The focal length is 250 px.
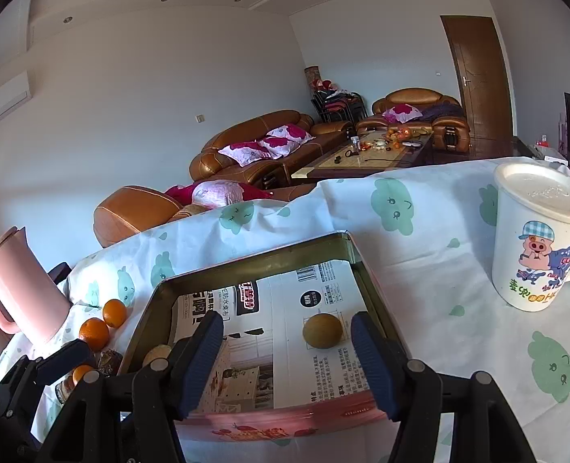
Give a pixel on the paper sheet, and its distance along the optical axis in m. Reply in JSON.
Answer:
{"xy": [282, 316], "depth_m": 0.210}

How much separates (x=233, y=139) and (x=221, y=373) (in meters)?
2.787

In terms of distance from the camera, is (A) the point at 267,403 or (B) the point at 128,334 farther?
(B) the point at 128,334

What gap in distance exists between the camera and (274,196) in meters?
1.576

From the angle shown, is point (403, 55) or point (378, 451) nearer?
point (378, 451)

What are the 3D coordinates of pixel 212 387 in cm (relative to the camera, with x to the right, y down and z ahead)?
(-5.8, 12.1, 16.2)

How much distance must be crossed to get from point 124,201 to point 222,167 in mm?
1348

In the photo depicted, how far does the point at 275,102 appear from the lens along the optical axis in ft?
11.187

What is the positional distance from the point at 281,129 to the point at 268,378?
10.129ft

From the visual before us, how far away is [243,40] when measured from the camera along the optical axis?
2833 millimetres

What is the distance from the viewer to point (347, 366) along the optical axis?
0.490ft

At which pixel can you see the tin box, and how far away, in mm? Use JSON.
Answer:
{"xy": [266, 255], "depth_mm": 234}

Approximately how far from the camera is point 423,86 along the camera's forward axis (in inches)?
117.29

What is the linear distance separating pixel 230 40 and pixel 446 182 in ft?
12.276

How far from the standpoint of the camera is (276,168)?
222.9 cm

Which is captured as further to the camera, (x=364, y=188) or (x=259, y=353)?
(x=364, y=188)

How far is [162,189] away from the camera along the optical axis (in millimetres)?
2354

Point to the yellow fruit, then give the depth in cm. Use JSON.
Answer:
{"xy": [322, 330], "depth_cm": 16.7}

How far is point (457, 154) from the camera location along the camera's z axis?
7.948 ft

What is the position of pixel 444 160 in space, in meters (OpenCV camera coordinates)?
(1.875, -0.876, 2.424)

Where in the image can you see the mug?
(542, 255)
